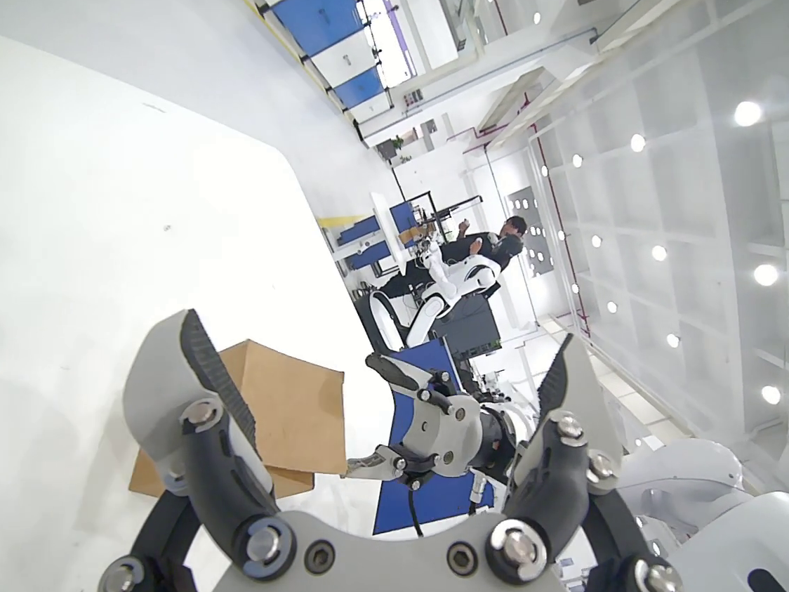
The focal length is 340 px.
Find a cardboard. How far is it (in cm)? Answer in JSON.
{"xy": [293, 399], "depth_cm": 22.8}
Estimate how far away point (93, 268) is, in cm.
21.8
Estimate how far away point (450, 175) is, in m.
6.60
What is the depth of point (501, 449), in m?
0.32
